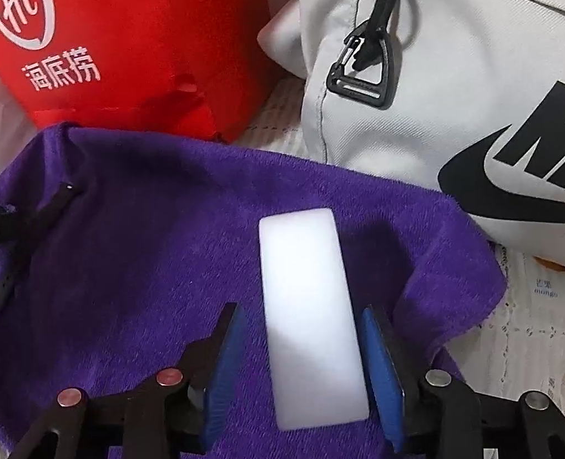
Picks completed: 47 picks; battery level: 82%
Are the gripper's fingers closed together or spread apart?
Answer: The gripper's fingers are spread apart.
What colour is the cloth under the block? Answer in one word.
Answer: Purple
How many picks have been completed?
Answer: 47 picks have been completed.
How far back from the lens is point <387, 18>?
Answer: 11.9 centimetres
Which has the larger distance to the camera, the grey backpack at <491, 70> or point <134, 182>?
Answer: point <134, 182>
is the white foam block at <311, 320> further away than 6 centimetres from cam
True or false?
Answer: true
What's the as-the-crow-flies distance from point <347, 322> to the grey backpack at <491, 70>?
Answer: 10.8 centimetres
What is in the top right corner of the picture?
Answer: a light grey Nike bag
